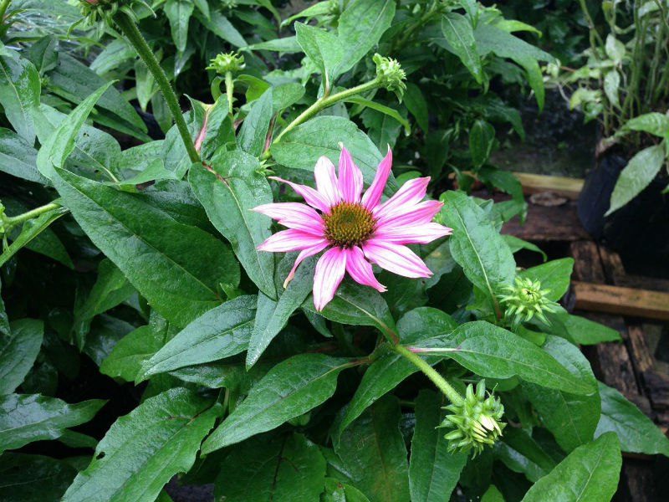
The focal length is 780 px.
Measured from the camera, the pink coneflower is thirty-five centimetres away.
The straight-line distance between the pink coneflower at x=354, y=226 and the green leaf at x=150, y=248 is nine centimetres.
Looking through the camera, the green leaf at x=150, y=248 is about thirty-six centimetres away.
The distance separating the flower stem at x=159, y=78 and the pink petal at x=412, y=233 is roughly fourteen centimetres.
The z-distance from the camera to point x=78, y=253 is fifty centimetres.
